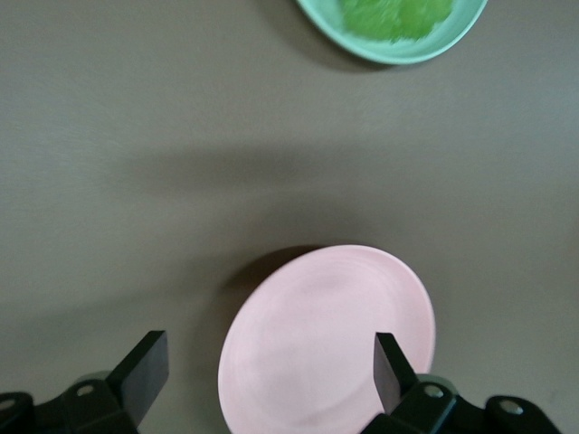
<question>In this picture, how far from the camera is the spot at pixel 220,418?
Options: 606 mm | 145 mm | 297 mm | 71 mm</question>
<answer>297 mm</answer>
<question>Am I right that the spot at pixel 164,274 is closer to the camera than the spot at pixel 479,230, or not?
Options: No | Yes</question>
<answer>Yes</answer>
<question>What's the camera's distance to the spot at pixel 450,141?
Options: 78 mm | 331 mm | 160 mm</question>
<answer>331 mm</answer>
